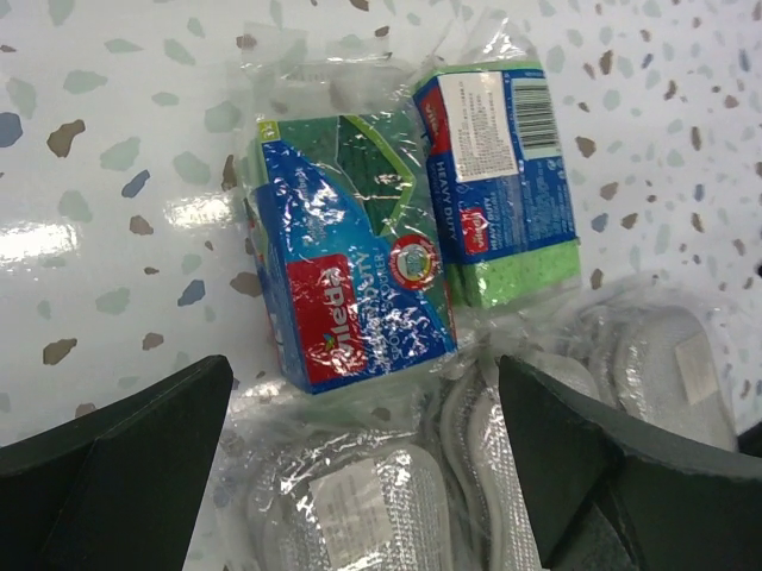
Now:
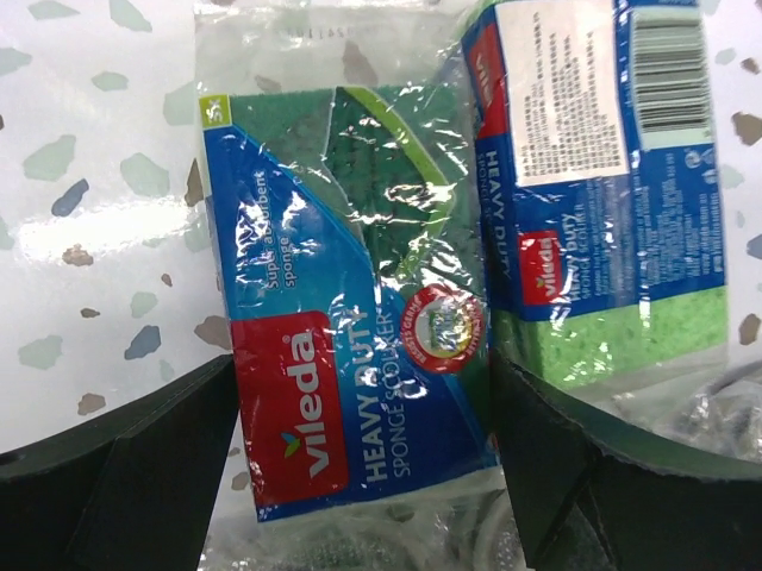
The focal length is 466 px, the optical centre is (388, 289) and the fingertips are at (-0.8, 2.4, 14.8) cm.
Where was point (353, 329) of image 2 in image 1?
[361, 264]
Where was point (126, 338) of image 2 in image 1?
[179, 289]
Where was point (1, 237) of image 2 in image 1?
[83, 212]
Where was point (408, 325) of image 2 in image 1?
[393, 261]
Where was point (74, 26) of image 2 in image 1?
[138, 59]
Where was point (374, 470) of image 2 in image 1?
[380, 355]
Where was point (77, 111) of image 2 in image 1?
[141, 119]
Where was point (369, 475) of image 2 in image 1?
[378, 358]
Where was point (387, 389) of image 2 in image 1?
[384, 302]
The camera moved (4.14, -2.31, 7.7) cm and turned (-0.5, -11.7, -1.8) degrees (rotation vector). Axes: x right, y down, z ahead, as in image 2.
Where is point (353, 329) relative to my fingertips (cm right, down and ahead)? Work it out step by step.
In image 1: (361, 264)
Lens distortion: small
With the camera's turn undone = (361, 264) rotated by (0.5, 11.7, 1.8) degrees = (458, 260)
Parallax in x = 458 - 353 = 105 px
Pixels from centre = 458 - 388 = 70 px
Depth = (focal length * move right - pixels from centre * move ahead) / parallax = (466 * 4.14 - 70 * 7.7) / 105 = (1929.24 - 539) / 105 = 1390.24 / 105 = 13.2 cm
Right of the camera = (x - centre x) * depth / focal length = (353 - 388) * 13.2 / 466 = -1.0 cm
Down from the camera = (y - centre y) * depth / focal length = (329 - 289) * 13.2 / 466 = 1.1 cm
Offset = (right, down, depth) - fingertips = (-1.0, 1.1, 13.2) - (-0.8, 2.4, 14.8) = (-0.2, -1.3, -1.6) cm
Between the fingers? no
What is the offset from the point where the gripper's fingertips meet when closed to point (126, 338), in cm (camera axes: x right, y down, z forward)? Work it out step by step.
In image 1: (179, 289)
Lens distortion: small
With the camera's turn undone = (179, 289) rotated by (0.5, 11.7, 1.8) degrees = (285, 280)
Parallax in x = 285 - 126 = 159 px
Pixels from centre = 285 - 388 = -103 px
Depth = (focal length * move right - pixels from centre * move ahead) / parallax = (466 * 4.14 - (-103) * 7.7) / 159 = (1929.24 - (-793.1)) / 159 = 2722.34 / 159 = 17.1 cm
Right of the camera = (x - centre x) * depth / focal length = (126 - 388) * 17.1 / 466 = -9.6 cm
Down from the camera = (y - centre y) * depth / focal length = (338 - 289) * 17.1 / 466 = 1.8 cm
Offset = (right, down, depth) - fingertips = (-9.6, 1.8, 17.1) - (-0.8, 2.4, 14.8) = (-8.8, -0.6, 2.3) cm
Between the fingers? no
